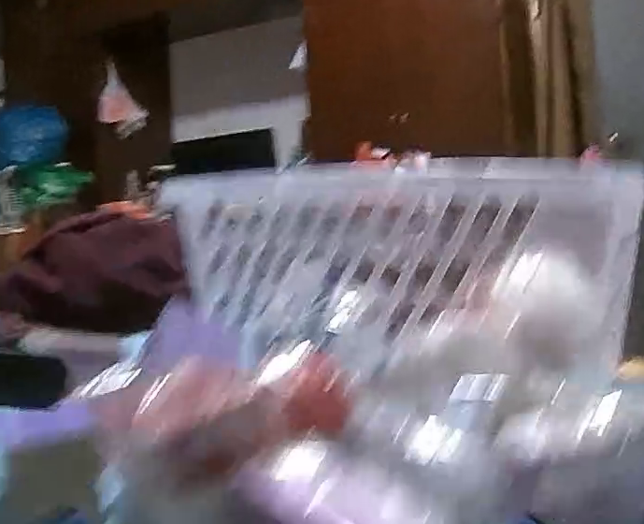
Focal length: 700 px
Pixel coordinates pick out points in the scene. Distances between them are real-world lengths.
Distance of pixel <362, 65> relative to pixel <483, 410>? 2.53 m
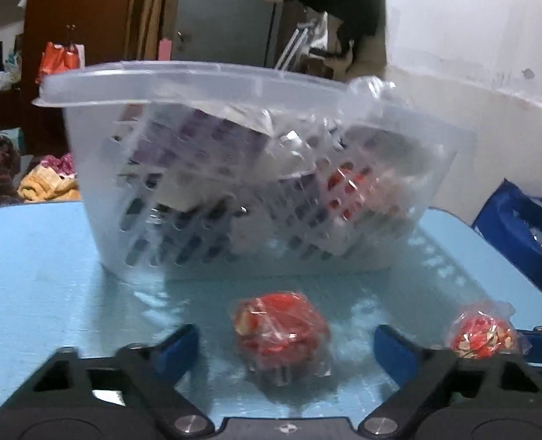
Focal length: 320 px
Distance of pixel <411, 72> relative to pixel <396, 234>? 0.98 m
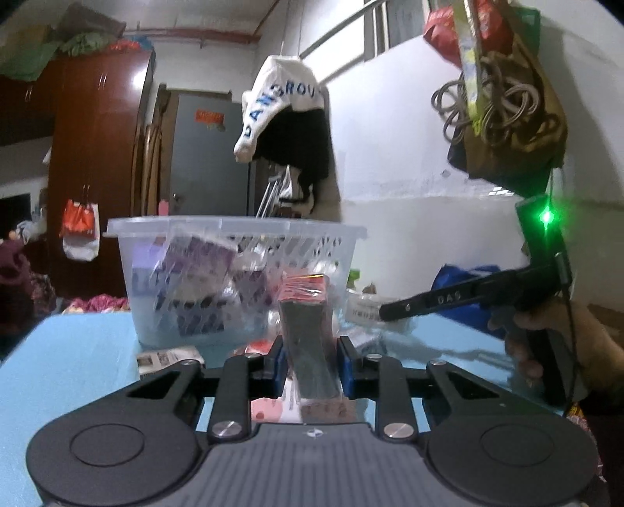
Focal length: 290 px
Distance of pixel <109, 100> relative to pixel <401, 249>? 2.44 m
